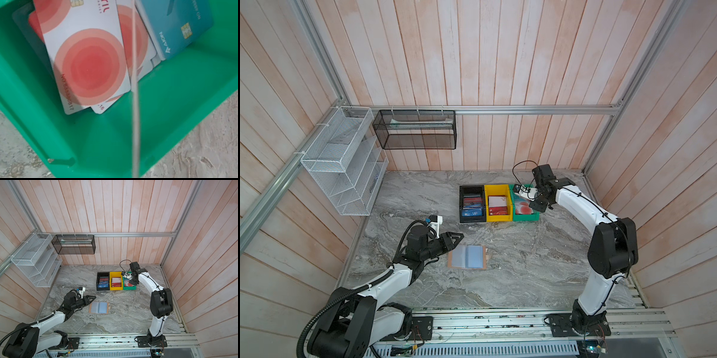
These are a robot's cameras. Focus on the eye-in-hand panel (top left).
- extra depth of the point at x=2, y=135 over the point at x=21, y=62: 4.0 cm.
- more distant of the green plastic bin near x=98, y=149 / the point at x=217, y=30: The point at x=217, y=30.
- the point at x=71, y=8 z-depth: 16.2 cm.
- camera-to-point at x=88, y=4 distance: 16.5 cm.
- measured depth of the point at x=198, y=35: 20.1 cm.
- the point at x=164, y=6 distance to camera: 18.2 cm.
